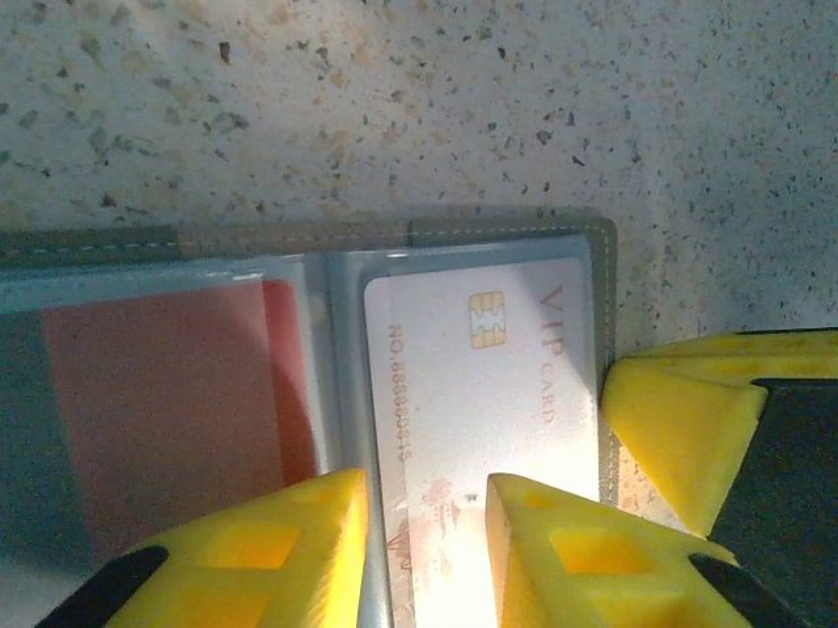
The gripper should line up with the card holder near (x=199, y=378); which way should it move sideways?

left

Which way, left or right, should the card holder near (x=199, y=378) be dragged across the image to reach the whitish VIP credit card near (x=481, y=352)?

right

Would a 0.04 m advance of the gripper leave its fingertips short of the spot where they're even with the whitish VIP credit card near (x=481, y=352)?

nope

